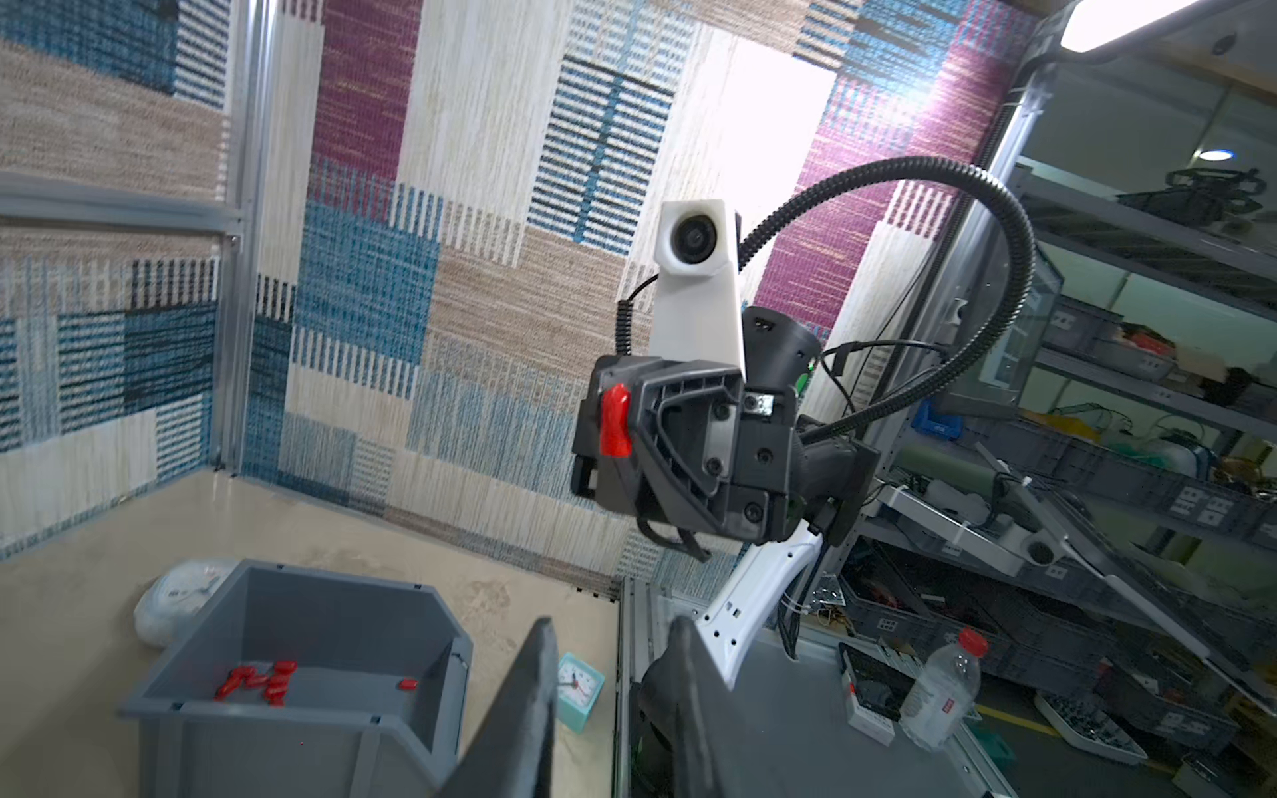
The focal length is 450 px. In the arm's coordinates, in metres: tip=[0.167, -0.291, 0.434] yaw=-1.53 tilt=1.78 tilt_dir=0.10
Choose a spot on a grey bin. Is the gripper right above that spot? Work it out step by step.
Grey bin: at (356, 735)
Spot straight below the gripper: below the image
Gap right in the image ≈ -0.130 m
Gap up in the image ≈ 0.202 m
Image right, in the arm's axes = (cos(yaw), sin(yaw)) = (cos(-1.53), sin(-1.53)) = (0.041, -0.999)
Image up, in the arm's axes = (-sin(yaw), cos(yaw)) = (0.999, 0.041)
Move = gap right · image right + gap up · image up = -0.130 · (0.041, -0.999) + 0.202 · (0.999, 0.041) = (0.196, 0.138) m
Goal = tip + move = (0.167, -0.291) + (0.196, 0.138) = (0.363, -0.153) m
Distance to move = √(0.196² + 0.138²) = 0.240 m
Lined up (within 0.02 m)? 0.240 ≥ 0.02, so no
